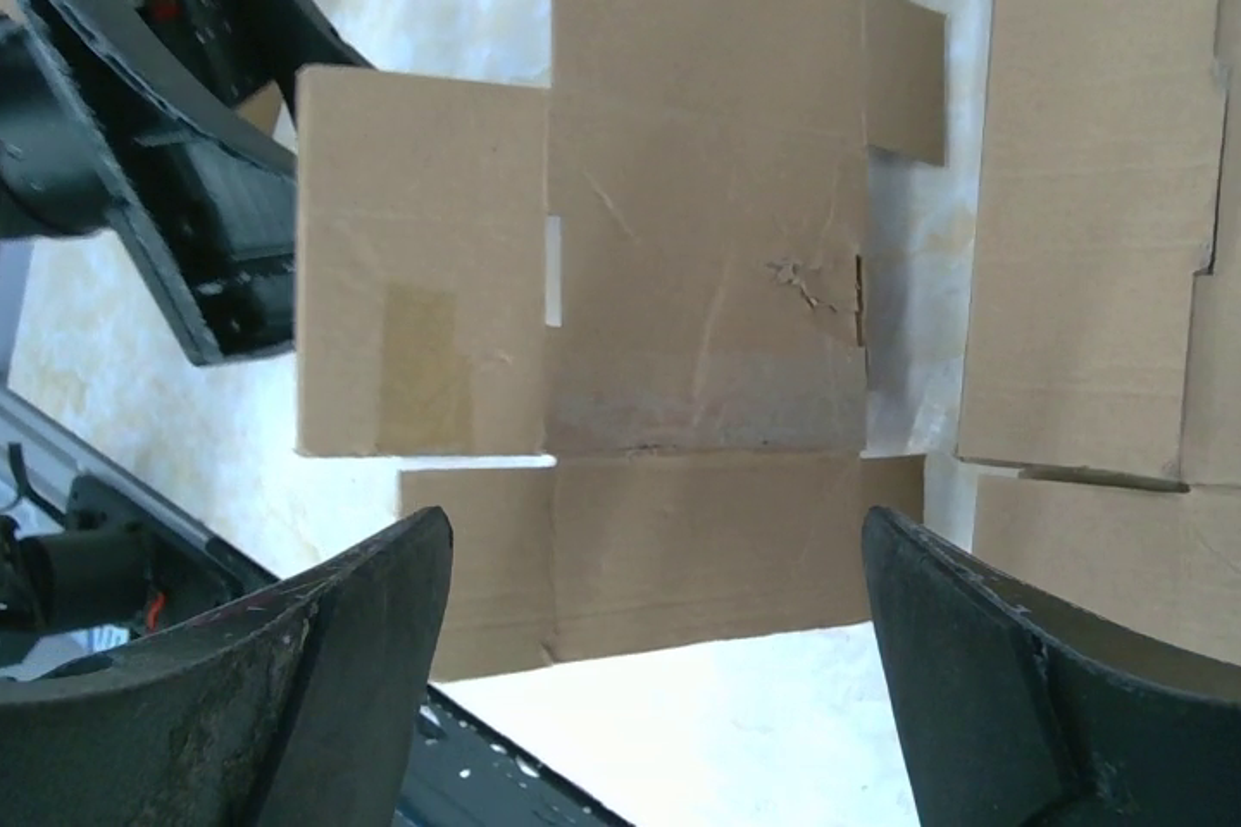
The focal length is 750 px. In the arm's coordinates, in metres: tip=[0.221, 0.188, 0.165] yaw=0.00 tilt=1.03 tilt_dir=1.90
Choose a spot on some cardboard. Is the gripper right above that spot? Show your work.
Cardboard: at (581, 267)
Spot straight below the gripper: (790, 507)
Gap right in the image ~ -0.038 m
Gap up in the image ~ 0.063 m
Image right, in the arm's axes = (cos(yaw), sin(yaw)) = (cos(0.00), sin(0.00)) = (1.000, 0.000)
Image up, in the arm's axes = (-sin(yaw), cos(yaw)) = (0.000, 1.000)
Move = gap right * image right + gap up * image up = -0.038 * (1.000, 0.000) + 0.063 * (0.000, 1.000) = (-0.038, 0.063) m
Goal = tip + move = (0.221, 0.188) + (-0.038, 0.063) = (0.183, 0.251) m
Distance to move = sqrt((-0.038)**2 + 0.063**2) = 0.074 m
Lined up (within 0.02 m)? 0.074 >= 0.02, so no
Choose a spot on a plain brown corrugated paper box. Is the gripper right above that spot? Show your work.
Plain brown corrugated paper box: at (1171, 323)
Spot straight below the gripper: (790, 507)
Gap right in the image ~ 0.103 m
Gap up in the image ~ 0.053 m
Image right, in the arm's axes = (cos(yaw), sin(yaw)) = (cos(0.00), sin(0.00)) = (1.000, 0.000)
Image up, in the arm's axes = (-sin(yaw), cos(yaw)) = (0.000, 1.000)
Move = gap right * image right + gap up * image up = 0.103 * (1.000, 0.000) + 0.053 * (0.000, 1.000) = (0.103, 0.053) m
Goal = tip + move = (0.221, 0.188) + (0.103, 0.053) = (0.324, 0.241) m
Distance to move = sqrt(0.103**2 + 0.053**2) = 0.116 m
Lined up (within 0.02 m)? 0.116 >= 0.02, so no
